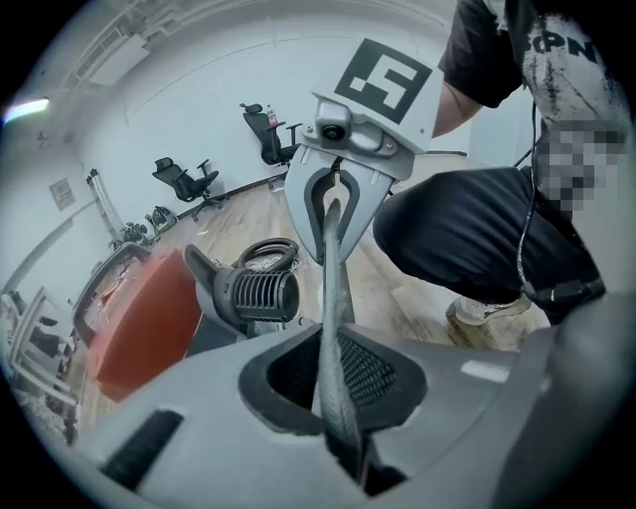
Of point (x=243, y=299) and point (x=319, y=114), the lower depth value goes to point (x=319, y=114).
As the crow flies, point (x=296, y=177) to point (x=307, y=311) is 48 cm.
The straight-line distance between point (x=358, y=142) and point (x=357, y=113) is 2 cm.
